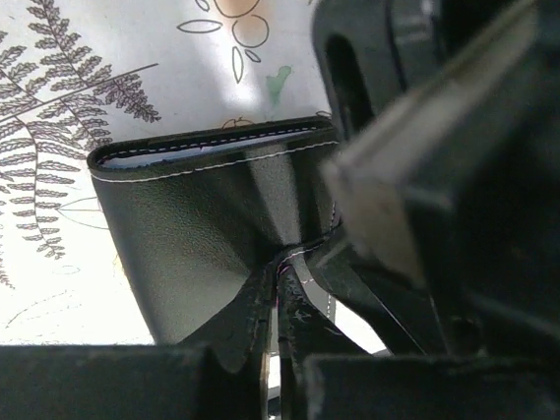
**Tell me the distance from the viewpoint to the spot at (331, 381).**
I'd say 3.2 cm.

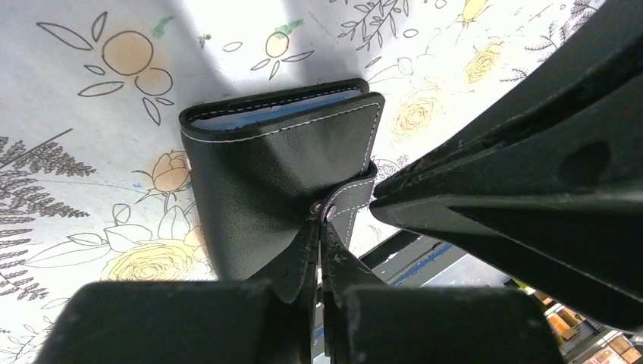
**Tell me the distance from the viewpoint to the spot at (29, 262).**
I'd say 11.4 cm.

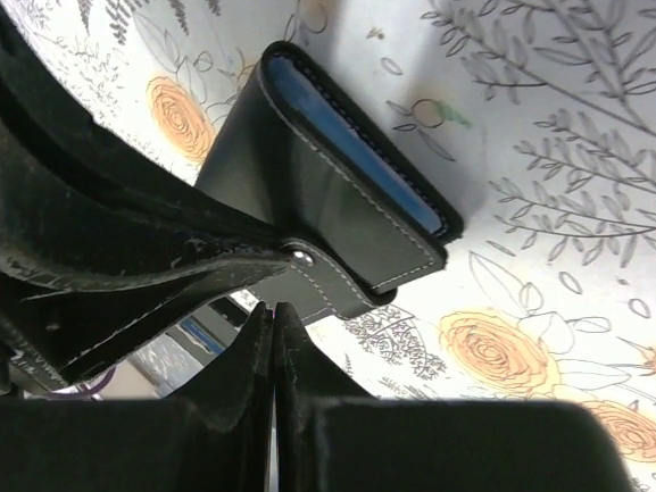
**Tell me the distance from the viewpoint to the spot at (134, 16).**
I'd say 17.0 cm.

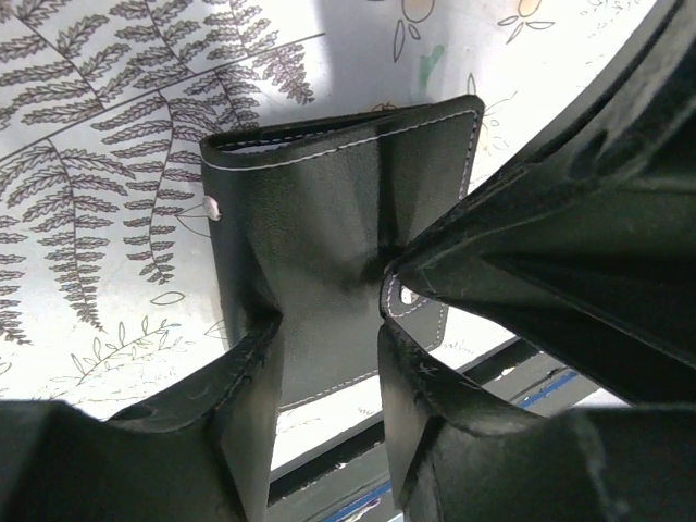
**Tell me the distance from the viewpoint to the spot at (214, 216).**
I'd say 12.0 cm.

